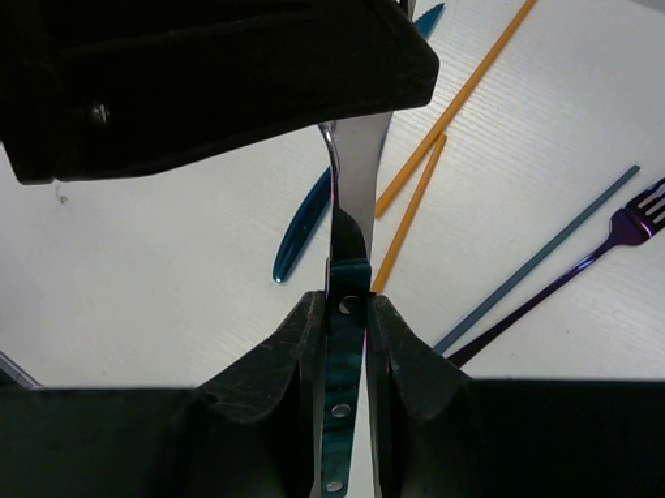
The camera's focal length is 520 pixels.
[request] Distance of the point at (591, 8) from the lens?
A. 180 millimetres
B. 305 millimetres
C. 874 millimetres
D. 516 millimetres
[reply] B
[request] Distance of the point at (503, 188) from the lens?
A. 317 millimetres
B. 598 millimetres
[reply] A
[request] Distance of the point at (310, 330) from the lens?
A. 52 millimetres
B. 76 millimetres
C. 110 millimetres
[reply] C
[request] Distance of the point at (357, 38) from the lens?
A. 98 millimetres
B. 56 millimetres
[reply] A
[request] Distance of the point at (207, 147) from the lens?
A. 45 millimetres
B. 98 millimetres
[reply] B
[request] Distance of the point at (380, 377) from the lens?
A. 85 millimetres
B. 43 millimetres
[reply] A
